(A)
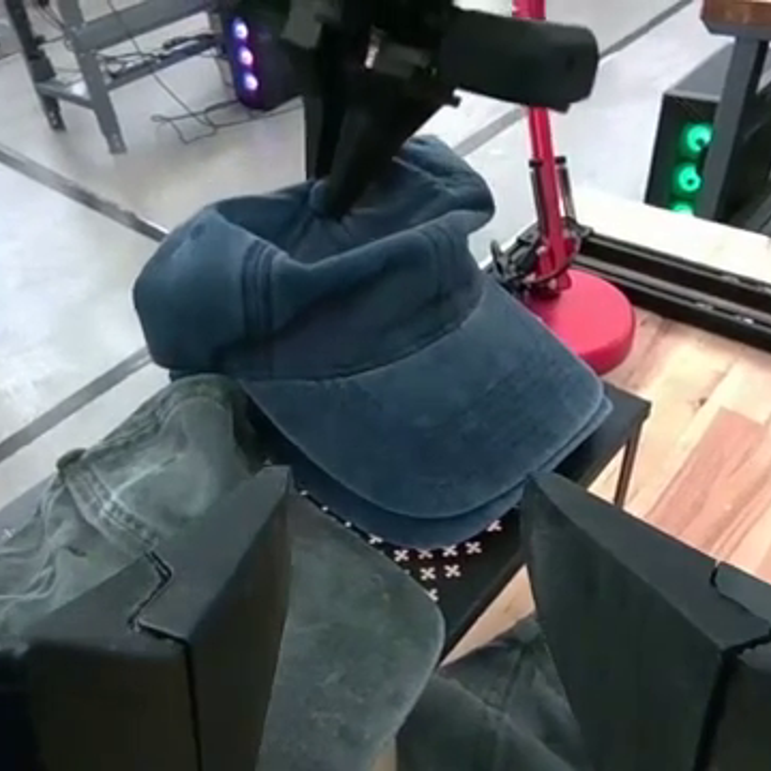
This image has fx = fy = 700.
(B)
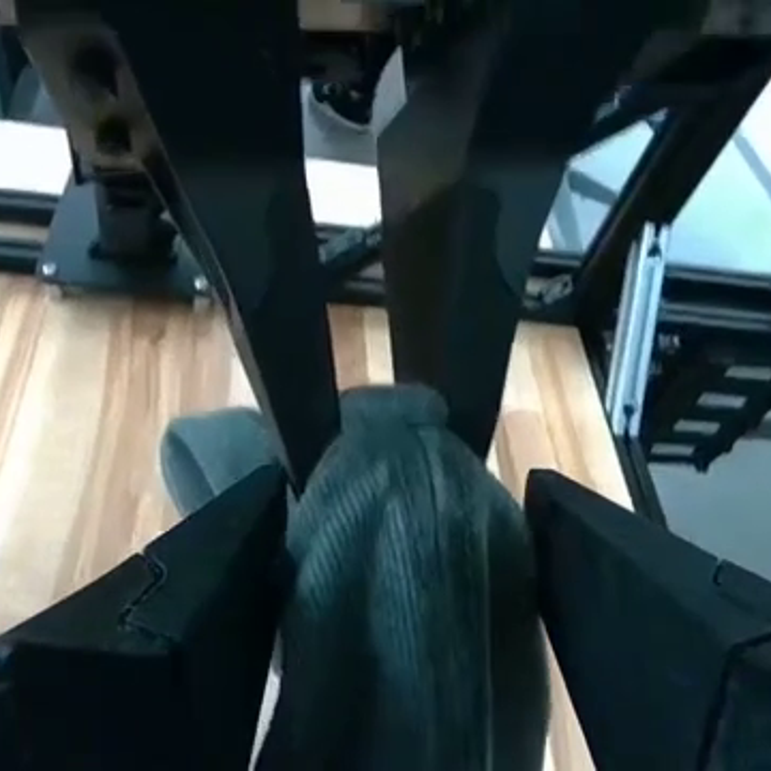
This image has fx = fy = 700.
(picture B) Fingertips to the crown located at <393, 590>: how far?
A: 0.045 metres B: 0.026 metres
B
